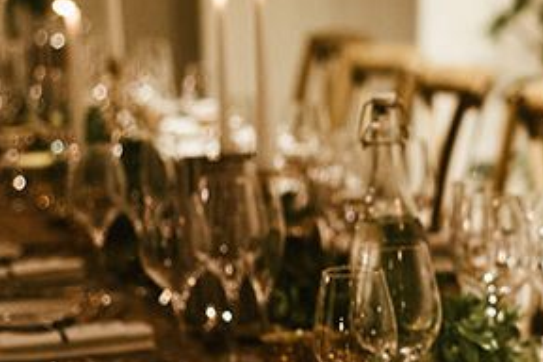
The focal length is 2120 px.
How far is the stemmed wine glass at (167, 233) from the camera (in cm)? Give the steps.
Endpoints: (145, 142), (181, 322)
Real size ~ 23.4 cm
Size in the image = sqrt((181 - 145)**2 + (322 - 142)**2) = 184 px
Depth = focal length * real size / size in the image = 2120 * 23.4 / 184 = 269.6 cm
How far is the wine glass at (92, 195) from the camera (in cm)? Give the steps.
Endpoints: (92, 143), (98, 249)
Real size ~ 16.4 cm
Size in the image = sqrt((98 - 92)**2 + (249 - 143)**2) = 106 px
Depth = focal length * real size / size in the image = 2120 * 16.4 / 106 = 328.0 cm
